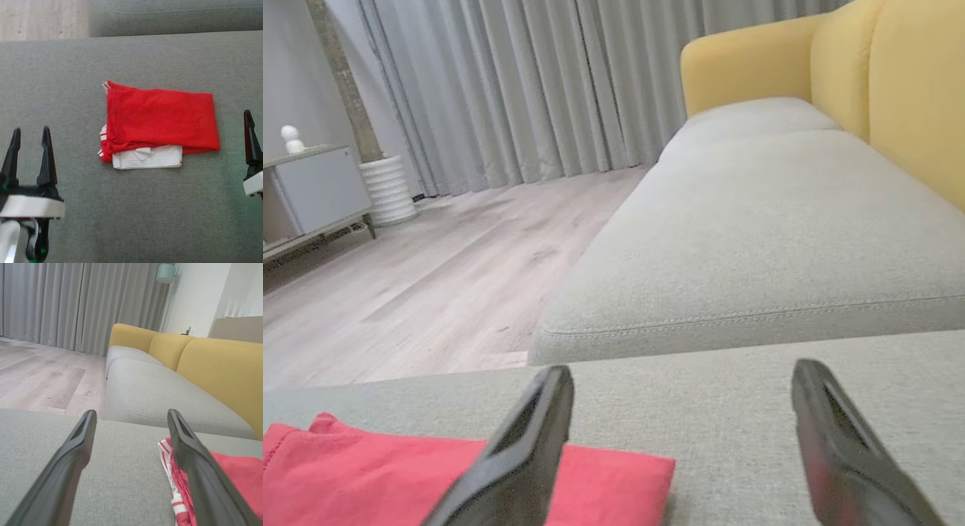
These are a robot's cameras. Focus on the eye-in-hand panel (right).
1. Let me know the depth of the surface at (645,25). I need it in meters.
3.478m.
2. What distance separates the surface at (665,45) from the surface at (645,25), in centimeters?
16.0cm.
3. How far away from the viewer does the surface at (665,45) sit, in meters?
3.491m.
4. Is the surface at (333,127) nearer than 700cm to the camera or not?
Yes.
